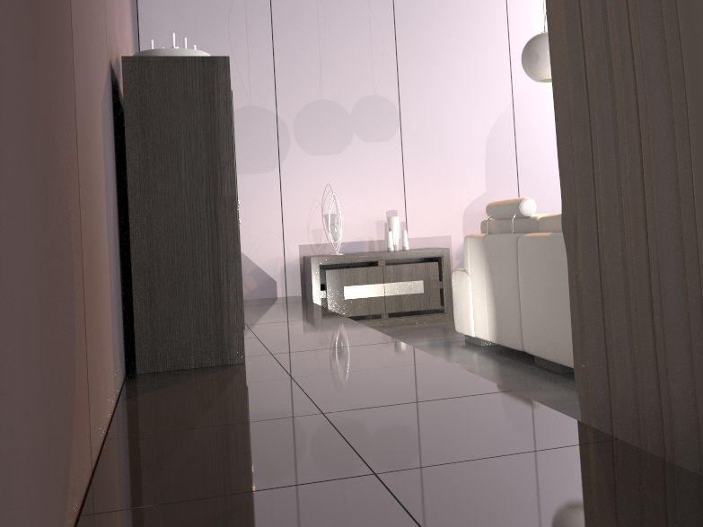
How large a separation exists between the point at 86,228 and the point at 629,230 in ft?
3.88

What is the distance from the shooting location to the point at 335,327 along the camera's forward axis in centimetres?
367

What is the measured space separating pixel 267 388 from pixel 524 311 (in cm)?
199

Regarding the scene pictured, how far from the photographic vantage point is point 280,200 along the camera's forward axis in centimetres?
618

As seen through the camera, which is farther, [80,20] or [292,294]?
[292,294]

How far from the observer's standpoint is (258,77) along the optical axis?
20.0 feet

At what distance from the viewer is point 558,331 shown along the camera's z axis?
143 inches

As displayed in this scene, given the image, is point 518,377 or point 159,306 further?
point 518,377

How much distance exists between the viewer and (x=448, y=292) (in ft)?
19.9

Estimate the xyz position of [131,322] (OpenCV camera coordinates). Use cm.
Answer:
(-88, 23, 327)

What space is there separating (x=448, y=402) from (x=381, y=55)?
15.7 feet

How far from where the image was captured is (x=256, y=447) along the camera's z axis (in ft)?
5.60

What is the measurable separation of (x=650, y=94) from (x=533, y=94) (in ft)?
17.1

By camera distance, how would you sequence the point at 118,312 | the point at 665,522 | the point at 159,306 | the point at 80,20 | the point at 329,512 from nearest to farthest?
1. the point at 665,522
2. the point at 329,512
3. the point at 80,20
4. the point at 118,312
5. the point at 159,306

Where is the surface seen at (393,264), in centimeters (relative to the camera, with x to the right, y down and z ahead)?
(32, 1, 607)

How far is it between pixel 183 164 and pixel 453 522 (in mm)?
1850

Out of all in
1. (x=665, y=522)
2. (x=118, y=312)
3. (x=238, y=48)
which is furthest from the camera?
(x=238, y=48)

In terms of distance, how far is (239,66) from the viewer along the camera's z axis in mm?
6078

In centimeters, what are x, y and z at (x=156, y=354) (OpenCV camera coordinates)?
(-66, 30, 275)

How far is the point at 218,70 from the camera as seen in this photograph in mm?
2760

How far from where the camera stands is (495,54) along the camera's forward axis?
6532mm

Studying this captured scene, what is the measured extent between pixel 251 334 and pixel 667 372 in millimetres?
2256

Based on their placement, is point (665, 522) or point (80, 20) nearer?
point (665, 522)
